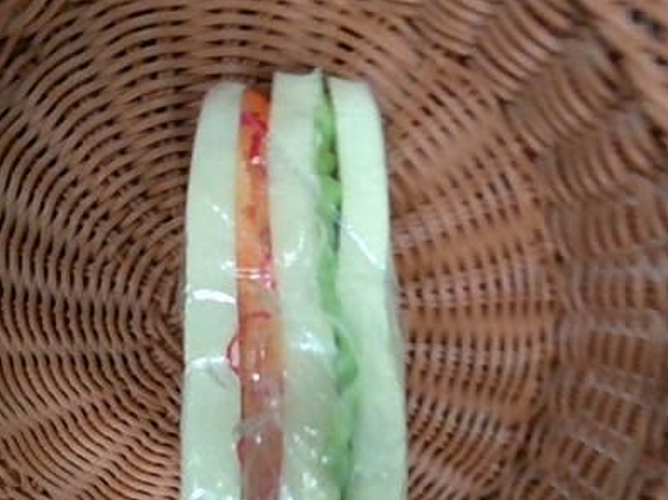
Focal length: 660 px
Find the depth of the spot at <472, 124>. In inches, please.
That's 8.1 inches.
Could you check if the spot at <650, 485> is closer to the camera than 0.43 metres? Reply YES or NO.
YES
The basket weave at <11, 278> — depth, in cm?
The camera is 22.5 centimetres from the basket weave at <11, 278>.
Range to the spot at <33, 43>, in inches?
It's about 8.3 inches away.
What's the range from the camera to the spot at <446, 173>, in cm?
About 20.7 centimetres from the camera.
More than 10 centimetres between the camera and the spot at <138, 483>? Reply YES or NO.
YES
